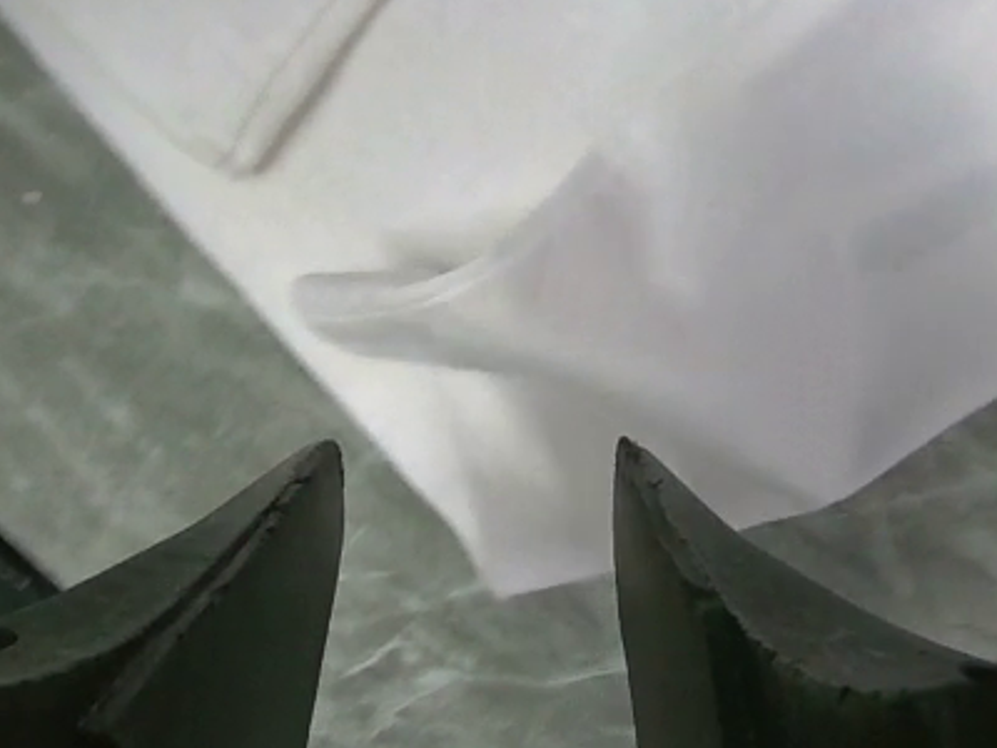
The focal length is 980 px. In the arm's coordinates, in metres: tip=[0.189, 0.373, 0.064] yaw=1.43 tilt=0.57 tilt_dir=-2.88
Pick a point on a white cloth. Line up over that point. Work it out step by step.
White cloth: pixel (813, 91)
Going straight down, the gripper lands at: (537, 368)
Offset right in the image ≈ 0.046 m
Offset up in the image ≈ 0.052 m
Image right, in the arm's axes = (cos(yaw), sin(yaw)) = (cos(1.43), sin(1.43)) = (0.140, 0.990)
Image up, in the arm's axes = (-sin(yaw), cos(yaw)) = (-0.990, 0.140)
Move = offset right × image right + offset up × image up = 0.046 × (0.140, 0.990) + 0.052 × (-0.990, 0.140) = (-0.045, 0.053) m
New position = tip + move = (0.189, 0.373) + (-0.045, 0.053) = (0.144, 0.426) m
Distance to move = √((-0.045)² + 0.053²) = 0.070 m
Lined up before the move (within 0.02 m)? 0.070 ≥ 0.02, so no
